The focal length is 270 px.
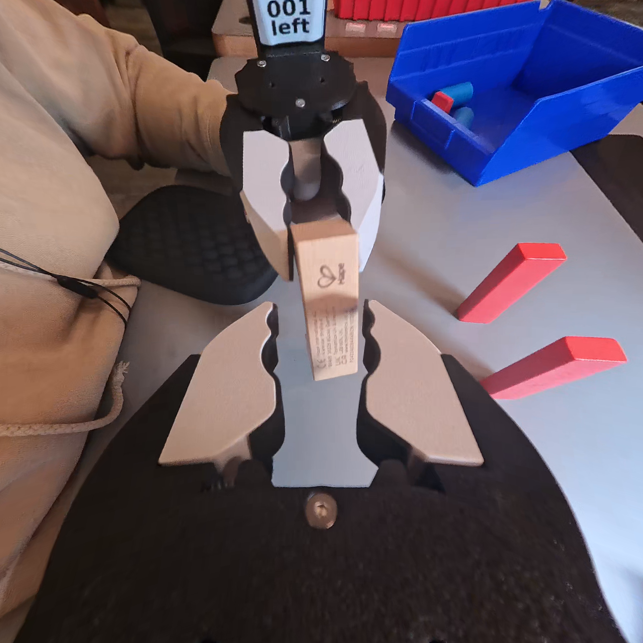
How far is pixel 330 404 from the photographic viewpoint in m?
0.219

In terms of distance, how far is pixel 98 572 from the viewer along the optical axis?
45mm

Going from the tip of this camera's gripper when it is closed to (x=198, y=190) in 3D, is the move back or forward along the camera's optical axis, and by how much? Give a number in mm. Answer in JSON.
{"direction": "forward", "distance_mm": 164}

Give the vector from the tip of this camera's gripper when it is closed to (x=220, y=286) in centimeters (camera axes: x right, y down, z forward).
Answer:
(-9.3, -2.4, 10.5)

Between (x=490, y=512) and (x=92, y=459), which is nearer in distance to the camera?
(x=490, y=512)

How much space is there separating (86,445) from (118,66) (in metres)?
0.371

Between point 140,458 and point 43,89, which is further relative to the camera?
point 43,89

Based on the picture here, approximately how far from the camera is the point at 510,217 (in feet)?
1.076

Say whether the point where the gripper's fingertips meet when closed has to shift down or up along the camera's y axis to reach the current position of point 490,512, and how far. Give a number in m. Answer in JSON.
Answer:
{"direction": "down", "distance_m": 0.046}

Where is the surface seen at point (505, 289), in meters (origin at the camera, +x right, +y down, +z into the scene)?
(0.143, -0.025, 0.210)

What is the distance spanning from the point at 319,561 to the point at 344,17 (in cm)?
82.9

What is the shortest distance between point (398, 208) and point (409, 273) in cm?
10.1

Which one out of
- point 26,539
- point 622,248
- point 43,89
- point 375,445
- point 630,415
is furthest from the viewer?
point 622,248

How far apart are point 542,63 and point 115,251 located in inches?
27.11

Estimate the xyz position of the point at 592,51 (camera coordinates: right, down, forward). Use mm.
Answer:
(394, -392, 392)

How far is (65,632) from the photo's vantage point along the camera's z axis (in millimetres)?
37

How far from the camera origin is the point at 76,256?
0.681 ft

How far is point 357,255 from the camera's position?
0.427 ft

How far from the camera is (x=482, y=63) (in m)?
0.427

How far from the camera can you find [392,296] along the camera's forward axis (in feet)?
0.886

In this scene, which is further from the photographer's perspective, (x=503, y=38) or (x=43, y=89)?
(x=503, y=38)

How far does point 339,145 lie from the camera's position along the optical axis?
0.510 ft

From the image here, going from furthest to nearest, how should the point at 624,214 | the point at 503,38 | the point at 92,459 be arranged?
1. the point at 503,38
2. the point at 624,214
3. the point at 92,459

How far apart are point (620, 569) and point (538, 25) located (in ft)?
2.258

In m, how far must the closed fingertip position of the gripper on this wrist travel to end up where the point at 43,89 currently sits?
0.333

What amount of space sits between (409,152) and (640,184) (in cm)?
31.1

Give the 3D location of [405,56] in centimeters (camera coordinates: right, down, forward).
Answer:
(11.4, -36.0, 36.7)
